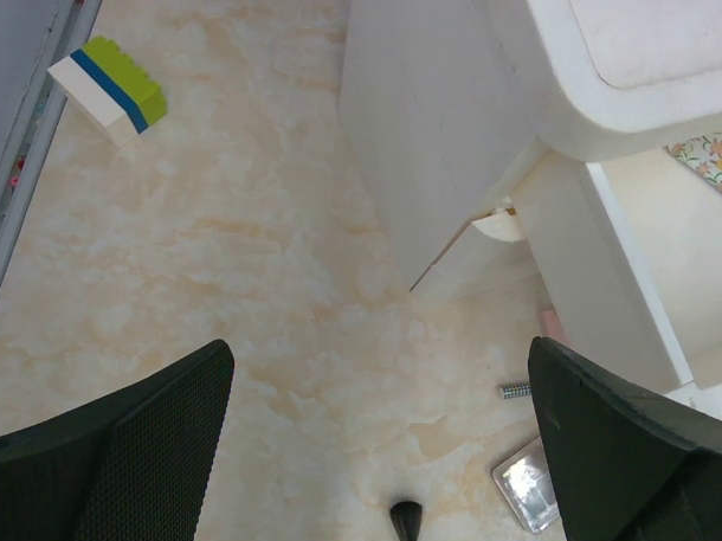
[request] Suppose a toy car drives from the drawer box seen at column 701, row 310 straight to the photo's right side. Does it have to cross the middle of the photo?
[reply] no
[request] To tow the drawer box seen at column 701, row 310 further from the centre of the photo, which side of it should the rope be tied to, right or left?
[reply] right
